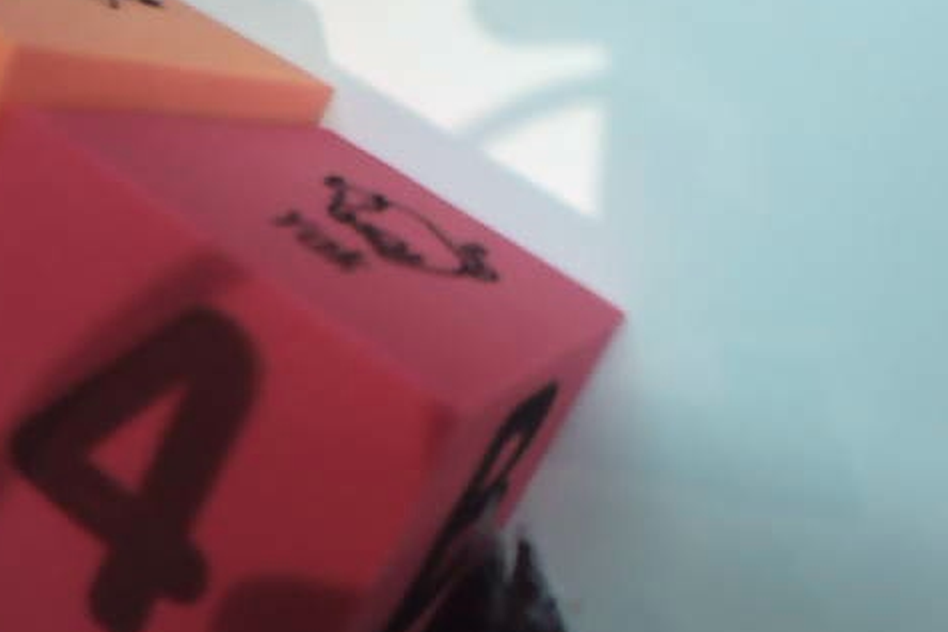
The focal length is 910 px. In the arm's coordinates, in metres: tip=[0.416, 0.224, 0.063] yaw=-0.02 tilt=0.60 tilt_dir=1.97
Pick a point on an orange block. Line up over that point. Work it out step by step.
Orange block: pixel (53, 25)
Going straight down, the gripper lands at: (579, 490)
Gap right in the picture ≈ -0.038 m
Gap up in the picture ≈ 0.054 m
Picture right, in the arm's axes = (cos(yaw), sin(yaw)) = (cos(-0.02), sin(-0.02)) = (1.000, -0.020)
Picture up, in the arm's axes = (-sin(yaw), cos(yaw)) = (0.020, 1.000)
Move = gap right × picture right + gap up × picture up = -0.038 × (1.000, -0.020) + 0.054 × (0.020, 1.000) = (-0.037, 0.055) m
Goal = tip + move = (0.416, 0.224) + (-0.037, 0.055) = (0.379, 0.279) m
Distance to move = √((-0.037)² + 0.055²) = 0.066 m
Lined up before moving (within 0.02 m)? 0.066 ≥ 0.02, so no
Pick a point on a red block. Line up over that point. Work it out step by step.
Red block: pixel (253, 379)
Going straight down, the gripper lands at: (579, 490)
Gap right in the picture ≈ -0.011 m
Gap up in the picture ≈ 0.023 m
Picture right, in the arm's axes = (cos(yaw), sin(yaw)) = (cos(-0.02), sin(-0.02)) = (1.000, -0.020)
Picture up, in the arm's axes = (-sin(yaw), cos(yaw)) = (0.020, 1.000)
Move = gap right × picture right + gap up × picture up = -0.011 × (1.000, -0.020) + 0.023 × (0.020, 1.000) = (-0.011, 0.023) m
Goal = tip + move = (0.416, 0.224) + (-0.011, 0.023) = (0.405, 0.247) m
Distance to move = √((-0.011)² + 0.023²) = 0.025 m
Lined up before moving (within 0.02 m)? 0.025 ≥ 0.02, so no
